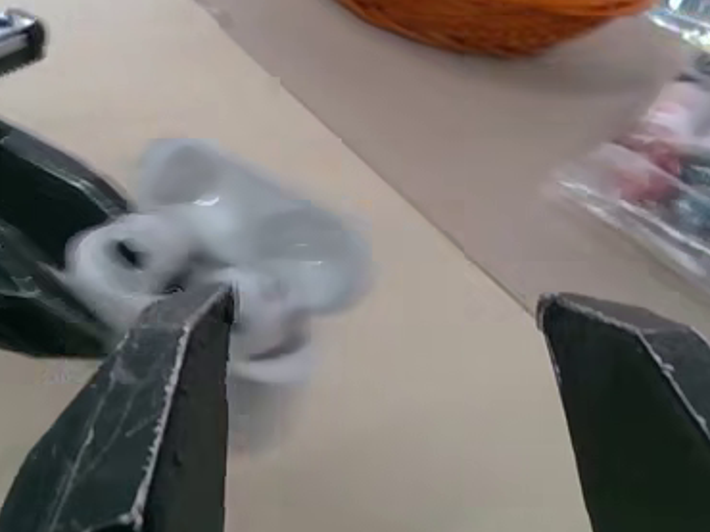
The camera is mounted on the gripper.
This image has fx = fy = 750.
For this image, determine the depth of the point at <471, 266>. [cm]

~33.4 cm

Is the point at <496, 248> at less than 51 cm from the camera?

Yes

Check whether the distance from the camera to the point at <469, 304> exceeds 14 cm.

Yes

